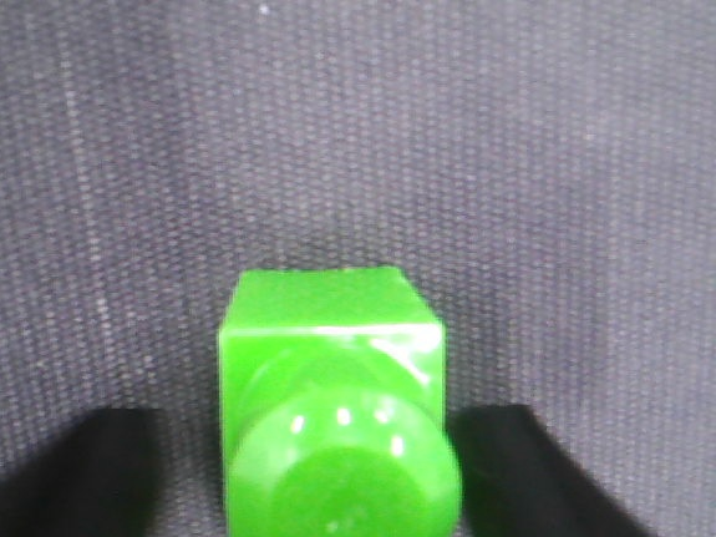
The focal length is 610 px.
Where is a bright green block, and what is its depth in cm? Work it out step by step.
Position in the image: (344, 480)
Edges: (223, 438), (442, 430)
Span in pixels = √((442 − 223)² + (438 − 430)²) = 219 px
Actual span ≈ 3.1 cm
Depth = focal length × actual span ÷ span in pixels = 610 × 3.1 ÷ 219 = 8.6 cm
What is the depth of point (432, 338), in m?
0.086
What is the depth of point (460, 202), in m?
0.117
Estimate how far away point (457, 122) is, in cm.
11.5
